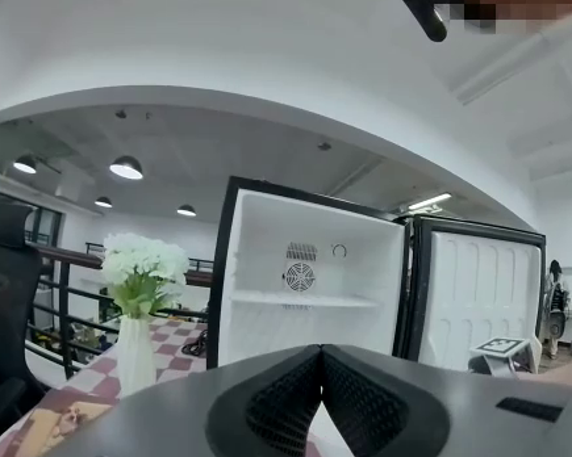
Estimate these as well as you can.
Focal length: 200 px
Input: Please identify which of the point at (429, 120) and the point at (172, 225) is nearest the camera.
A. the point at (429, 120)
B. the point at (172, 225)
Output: A
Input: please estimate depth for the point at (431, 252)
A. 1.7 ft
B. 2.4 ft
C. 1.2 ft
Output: C
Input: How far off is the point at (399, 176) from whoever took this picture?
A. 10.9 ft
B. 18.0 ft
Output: A
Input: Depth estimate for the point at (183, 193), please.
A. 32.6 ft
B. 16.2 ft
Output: B
